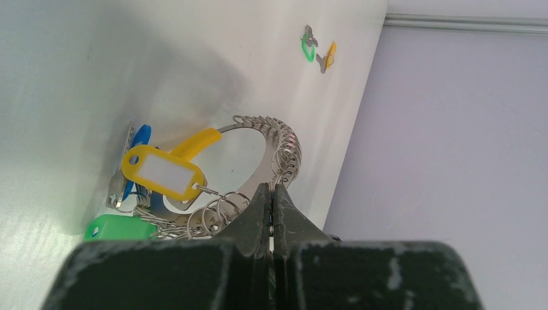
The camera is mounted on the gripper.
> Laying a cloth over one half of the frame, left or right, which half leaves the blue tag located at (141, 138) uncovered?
right
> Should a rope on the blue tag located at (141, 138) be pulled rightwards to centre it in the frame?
yes
